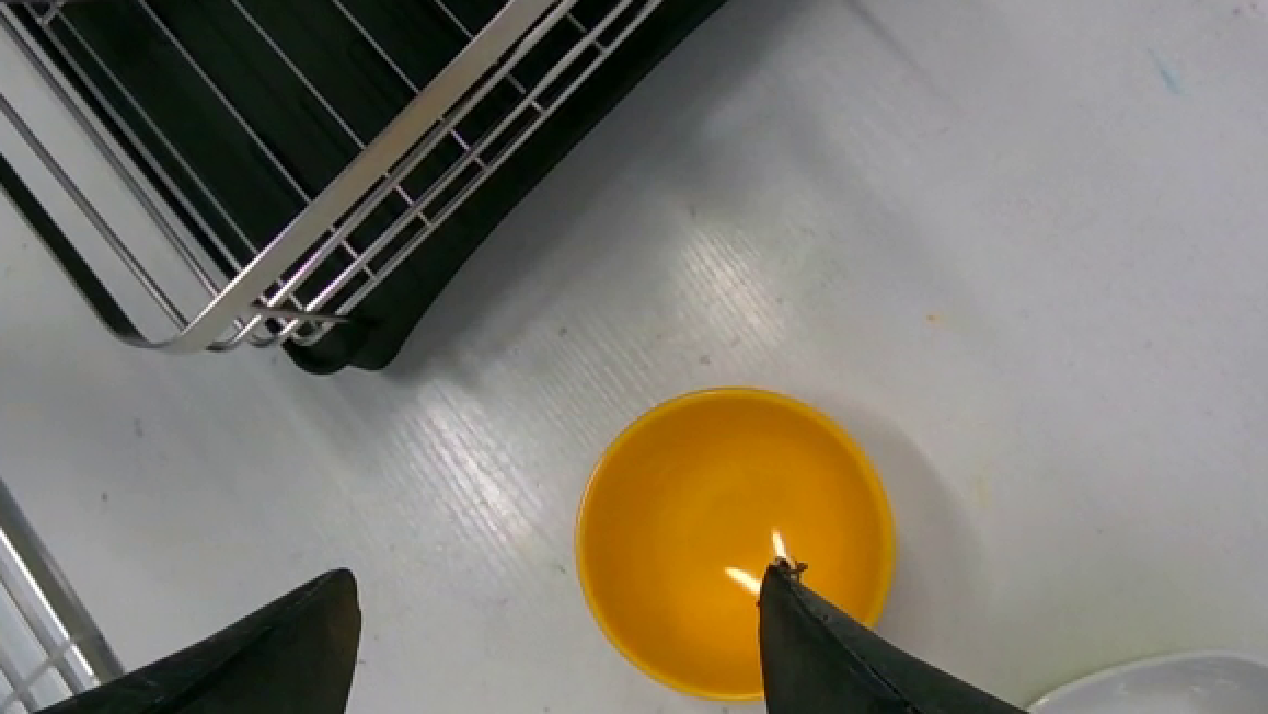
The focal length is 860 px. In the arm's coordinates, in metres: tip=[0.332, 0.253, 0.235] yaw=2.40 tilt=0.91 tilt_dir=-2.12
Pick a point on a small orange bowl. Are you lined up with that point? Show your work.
Small orange bowl: pixel (725, 480)
Spot straight below the gripper: (695, 539)
Error right in the image ≈ 0.013 m
Error up in the image ≈ 0.023 m
Image right, in the arm's axes = (cos(yaw), sin(yaw)) = (cos(2.40), sin(2.40)) = (-0.737, 0.675)
Image up, in the arm's axes = (-sin(yaw), cos(yaw)) = (-0.675, -0.737)
Move = error right * image right + error up * image up = 0.013 * (-0.737, 0.675) + 0.023 * (-0.675, -0.737) = (-0.025, -0.008) m
New position = tip + move = (0.332, 0.253) + (-0.025, -0.008) = (0.307, 0.245) m
Distance to move = sqrt((-0.025)^2 + (-0.008)^2) = 0.026 m
Lined up (within 0.02 m)? 0.026 >= 0.02, so no
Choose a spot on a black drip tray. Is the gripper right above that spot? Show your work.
Black drip tray: pixel (244, 84)
Spot straight below the gripper: (695, 539)
Error right in the image ≈ -0.199 m
Error up in the image ≈ 0.201 m
Image right, in the arm's axes = (cos(yaw), sin(yaw)) = (cos(2.40), sin(2.40)) = (-0.737, 0.675)
Image up, in the arm's axes = (-sin(yaw), cos(yaw)) = (-0.675, -0.737)
Move = error right * image right + error up * image up = -0.199 * (-0.737, 0.675) + 0.201 * (-0.675, -0.737) = (0.011, -0.282) m
New position = tip + move = (0.332, 0.253) + (0.011, -0.282) = (0.343, -0.029) m
Distance to move = sqrt(0.011^2 + (-0.282)^2) = 0.282 m
Lined up (within 0.02 m)? 0.282 >= 0.02, so no
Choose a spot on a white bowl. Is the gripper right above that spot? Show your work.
White bowl: pixel (1192, 708)
Spot straight below the gripper: (695, 539)
Error right in the image ≈ 0.179 m
Error up in the image ≈ -0.060 m
Image right, in the arm's axes = (cos(yaw), sin(yaw)) = (cos(2.40), sin(2.40)) = (-0.737, 0.675)
Image up, in the arm's axes = (-sin(yaw), cos(yaw)) = (-0.675, -0.737)
Move = error right * image right + error up * image up = 0.179 * (-0.737, 0.675) + (-0.060) * (-0.675, -0.737) = (-0.091, 0.165) m
New position = tip + move = (0.332, 0.253) + (-0.091, 0.165) = (0.241, 0.418) m
Distance to move = sqrt((-0.091)^2 + 0.165^2) = 0.188 m
Lined up (within 0.02 m)? 0.188 >= 0.02, so no
